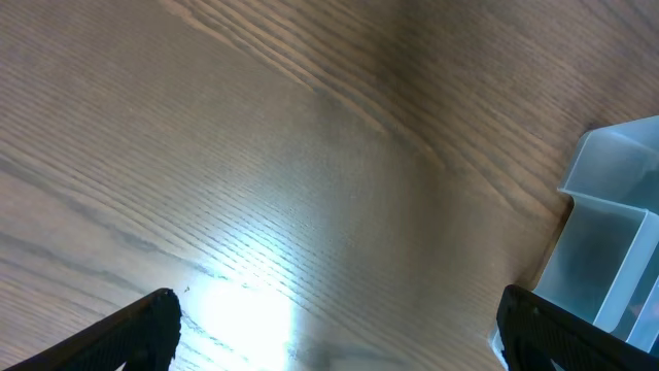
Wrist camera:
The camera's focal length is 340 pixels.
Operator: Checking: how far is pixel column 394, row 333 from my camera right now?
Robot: 32 centimeters
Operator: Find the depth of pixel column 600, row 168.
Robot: 31 centimeters
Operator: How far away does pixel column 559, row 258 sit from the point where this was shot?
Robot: 31 centimeters
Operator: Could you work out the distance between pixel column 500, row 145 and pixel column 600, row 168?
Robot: 10 centimeters
